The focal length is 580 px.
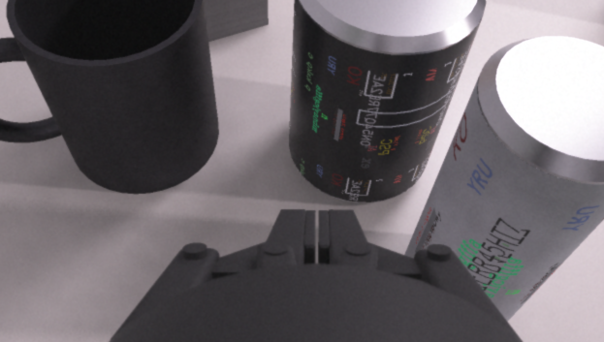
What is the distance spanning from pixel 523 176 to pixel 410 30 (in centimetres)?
7.5

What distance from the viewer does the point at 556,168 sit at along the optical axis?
0.148m

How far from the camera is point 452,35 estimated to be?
20.7cm

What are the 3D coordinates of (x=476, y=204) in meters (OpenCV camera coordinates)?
(0.053, 0.010, 0.177)

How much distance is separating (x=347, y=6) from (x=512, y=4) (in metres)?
0.220

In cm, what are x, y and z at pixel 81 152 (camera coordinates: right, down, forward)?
(-10.1, -0.8, 27.1)

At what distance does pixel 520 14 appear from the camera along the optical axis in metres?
0.380

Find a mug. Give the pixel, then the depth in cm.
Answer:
[111, 102], 23.4 cm

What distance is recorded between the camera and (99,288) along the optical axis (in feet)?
0.861

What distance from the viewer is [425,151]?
27.0cm

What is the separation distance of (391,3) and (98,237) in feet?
0.559

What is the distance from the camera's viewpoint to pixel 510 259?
18.6 cm

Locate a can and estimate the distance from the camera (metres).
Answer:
[376,59], 0.208 metres

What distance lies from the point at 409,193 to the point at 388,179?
0.030 meters

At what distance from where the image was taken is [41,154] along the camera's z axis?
30.2 cm

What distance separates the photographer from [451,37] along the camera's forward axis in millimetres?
207
